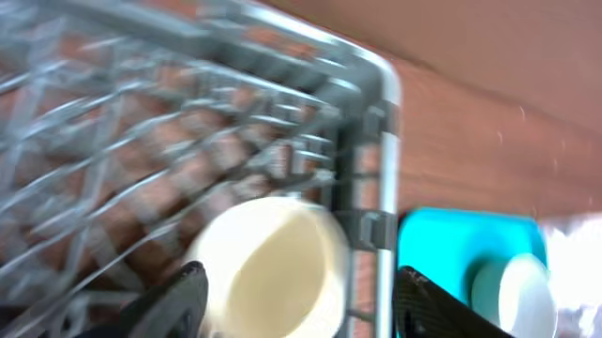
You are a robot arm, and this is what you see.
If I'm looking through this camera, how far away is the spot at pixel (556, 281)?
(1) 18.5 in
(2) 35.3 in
(1) 18.5 in
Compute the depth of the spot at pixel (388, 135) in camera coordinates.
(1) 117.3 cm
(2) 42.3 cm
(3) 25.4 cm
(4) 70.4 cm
(3) 25.4 cm
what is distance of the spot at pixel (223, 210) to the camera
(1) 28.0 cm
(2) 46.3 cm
(1) 28.0 cm
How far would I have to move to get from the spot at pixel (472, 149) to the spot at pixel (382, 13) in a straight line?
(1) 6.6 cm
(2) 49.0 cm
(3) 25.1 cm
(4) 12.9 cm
(3) 25.1 cm
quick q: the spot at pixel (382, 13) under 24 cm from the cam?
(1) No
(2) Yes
(1) No
